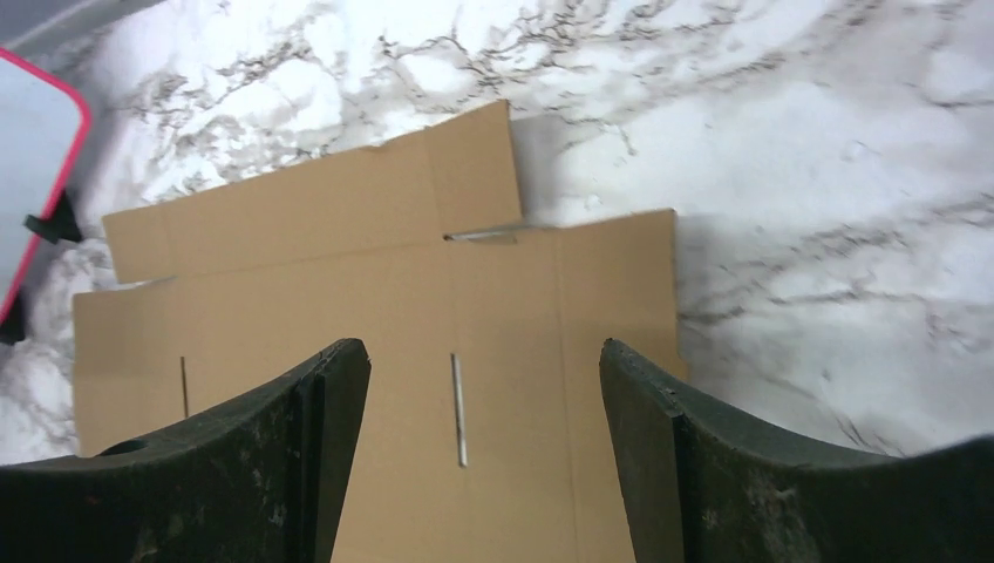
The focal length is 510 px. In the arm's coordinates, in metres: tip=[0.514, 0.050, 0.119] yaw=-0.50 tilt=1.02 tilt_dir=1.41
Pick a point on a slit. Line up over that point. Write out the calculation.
Slit: at (457, 372)
Spot straight below the gripper: (594, 336)
Offset right in the picture ~ -0.077 m
Offset up in the picture ~ -0.019 m
Picture right, in the arm's axes = (cos(yaw), sin(yaw)) = (cos(-0.50), sin(-0.50)) = (0.878, -0.479)
Picture up, in the arm's axes = (-sin(yaw), cos(yaw)) = (0.479, 0.878)
Move = offset right * picture right + offset up * picture up = -0.077 * (0.878, -0.479) + (-0.019) * (0.479, 0.878) = (-0.077, 0.020) m
New position = tip + move = (0.514, 0.050) + (-0.077, 0.020) = (0.437, 0.070) m
Distance to move = sqrt((-0.077)**2 + 0.020**2) = 0.080 m
Lined up to begin with (within 0.02 m)? 0.080 >= 0.02, so no
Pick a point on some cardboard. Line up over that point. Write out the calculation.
Cardboard: at (305, 257)
Spot straight below the gripper: (594, 336)
Offset right in the picture ~ -0.195 m
Offset up in the picture ~ 0.050 m
Picture right, in the arm's axes = (cos(yaw), sin(yaw)) = (cos(-0.50), sin(-0.50)) = (0.878, -0.479)
Picture up, in the arm's axes = (-sin(yaw), cos(yaw)) = (0.479, 0.878)
Move = offset right * picture right + offset up * picture up = -0.195 * (0.878, -0.479) + 0.050 * (0.479, 0.878) = (-0.147, 0.137) m
New position = tip + move = (0.514, 0.050) + (-0.147, 0.137) = (0.367, 0.187) m
Distance to move = sqrt((-0.147)**2 + 0.137**2) = 0.201 m
Lined up to begin with (within 0.02 m)? 0.201 >= 0.02, so no
